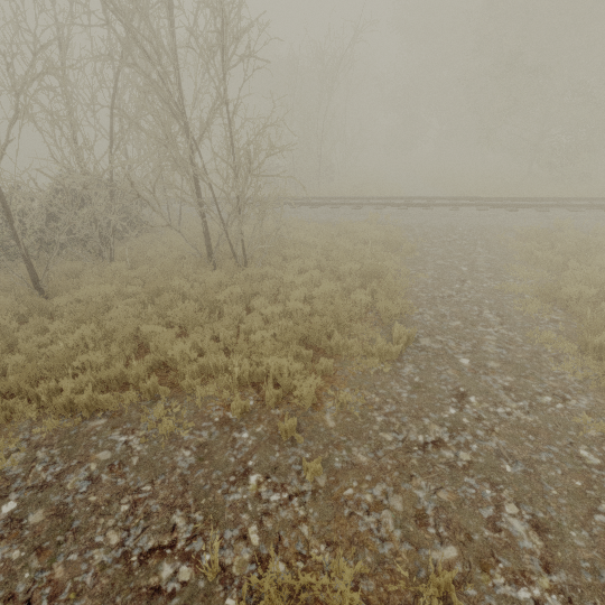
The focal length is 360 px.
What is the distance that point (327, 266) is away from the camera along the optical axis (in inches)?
433

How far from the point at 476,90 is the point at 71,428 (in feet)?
104

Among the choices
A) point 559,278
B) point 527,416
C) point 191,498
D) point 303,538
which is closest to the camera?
point 303,538

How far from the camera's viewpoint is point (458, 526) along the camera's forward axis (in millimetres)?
4062

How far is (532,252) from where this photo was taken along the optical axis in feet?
37.1

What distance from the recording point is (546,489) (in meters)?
4.43

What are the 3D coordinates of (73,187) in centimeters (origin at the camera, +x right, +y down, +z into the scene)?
(-792, -397, 1173)

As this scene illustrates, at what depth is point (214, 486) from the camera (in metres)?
4.53

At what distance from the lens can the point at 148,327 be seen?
286 inches

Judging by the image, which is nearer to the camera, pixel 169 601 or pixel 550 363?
pixel 169 601

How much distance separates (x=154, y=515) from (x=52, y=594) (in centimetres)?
105

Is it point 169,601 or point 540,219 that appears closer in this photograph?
point 169,601

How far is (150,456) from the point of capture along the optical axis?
497 cm

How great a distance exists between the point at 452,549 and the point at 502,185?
77.0ft

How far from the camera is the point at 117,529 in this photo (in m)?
4.08

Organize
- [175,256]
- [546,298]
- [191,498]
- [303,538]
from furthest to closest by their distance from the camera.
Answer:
[175,256]
[546,298]
[191,498]
[303,538]

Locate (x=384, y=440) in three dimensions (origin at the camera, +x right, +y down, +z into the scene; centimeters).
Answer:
(111, 188, 512)

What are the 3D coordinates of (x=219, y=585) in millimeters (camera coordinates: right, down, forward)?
(-818, 2714, 3580)

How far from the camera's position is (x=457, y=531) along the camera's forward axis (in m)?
4.01

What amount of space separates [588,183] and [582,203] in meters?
5.78

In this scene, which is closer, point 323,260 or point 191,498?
point 191,498
